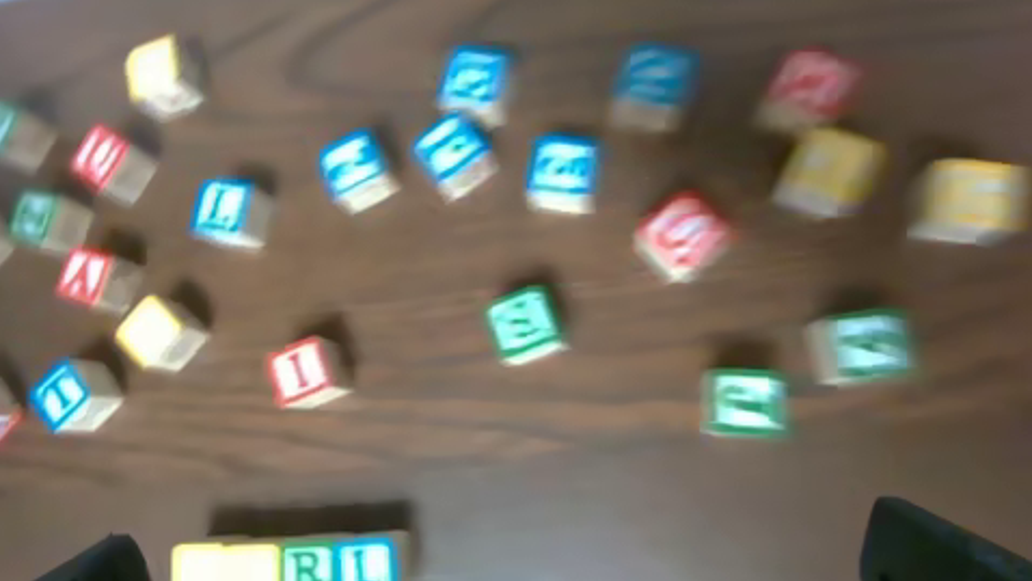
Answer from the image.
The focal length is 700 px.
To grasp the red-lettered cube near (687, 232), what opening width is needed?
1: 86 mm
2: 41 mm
2
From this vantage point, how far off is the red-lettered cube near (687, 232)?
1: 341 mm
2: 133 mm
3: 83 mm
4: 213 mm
1
